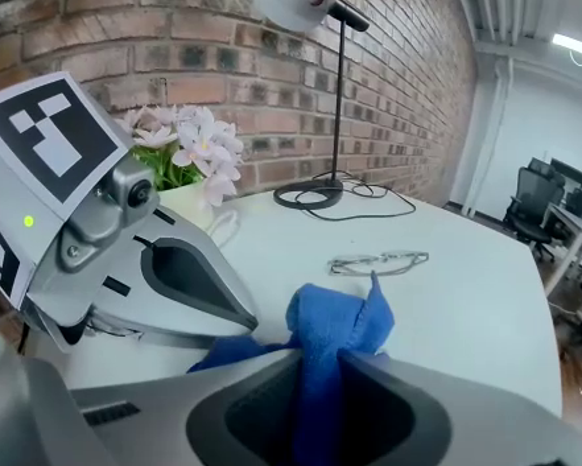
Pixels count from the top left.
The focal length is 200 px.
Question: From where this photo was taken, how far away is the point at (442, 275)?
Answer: 0.217 m

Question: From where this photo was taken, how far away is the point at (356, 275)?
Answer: 0.224 m

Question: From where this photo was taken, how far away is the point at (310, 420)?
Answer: 0.075 m

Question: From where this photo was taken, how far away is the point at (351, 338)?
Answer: 0.098 m

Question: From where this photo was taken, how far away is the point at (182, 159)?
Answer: 0.231 m

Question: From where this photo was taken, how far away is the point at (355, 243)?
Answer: 0.289 m

